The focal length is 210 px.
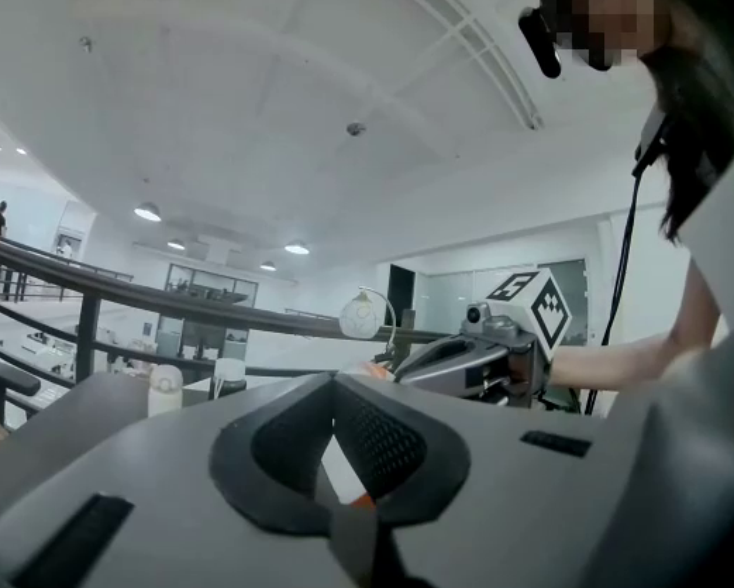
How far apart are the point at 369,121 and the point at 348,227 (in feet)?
7.96

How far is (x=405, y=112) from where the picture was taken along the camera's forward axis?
2.17 m

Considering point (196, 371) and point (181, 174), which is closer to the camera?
point (196, 371)

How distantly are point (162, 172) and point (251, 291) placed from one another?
402.6 centimetres

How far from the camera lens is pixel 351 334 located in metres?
0.66

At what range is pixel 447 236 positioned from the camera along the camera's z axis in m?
2.96

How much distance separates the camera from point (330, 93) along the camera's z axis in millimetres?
1917

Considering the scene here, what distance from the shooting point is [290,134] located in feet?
8.16

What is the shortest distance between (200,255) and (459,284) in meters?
7.05

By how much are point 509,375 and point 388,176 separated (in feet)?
12.59

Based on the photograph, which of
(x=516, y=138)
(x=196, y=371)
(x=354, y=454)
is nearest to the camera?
(x=354, y=454)

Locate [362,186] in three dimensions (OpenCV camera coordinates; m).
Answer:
(-0.040, -1.978, 3.646)

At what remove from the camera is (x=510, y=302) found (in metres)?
0.19

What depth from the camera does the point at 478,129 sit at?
7.449 feet

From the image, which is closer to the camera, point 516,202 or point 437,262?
point 516,202

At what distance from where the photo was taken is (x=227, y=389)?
36.8 cm

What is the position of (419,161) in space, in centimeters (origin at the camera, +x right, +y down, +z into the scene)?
(88.5, -207.2, 300.2)

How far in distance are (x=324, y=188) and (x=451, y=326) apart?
12.710 feet

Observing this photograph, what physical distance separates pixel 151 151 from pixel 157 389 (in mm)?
4670

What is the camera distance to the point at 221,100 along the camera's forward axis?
173.5cm

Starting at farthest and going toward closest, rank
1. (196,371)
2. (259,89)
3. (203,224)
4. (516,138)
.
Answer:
(203,224), (516,138), (259,89), (196,371)

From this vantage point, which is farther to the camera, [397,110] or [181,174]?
[181,174]

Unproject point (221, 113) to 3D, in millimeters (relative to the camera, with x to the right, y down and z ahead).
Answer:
(-1958, -2519, 1918)
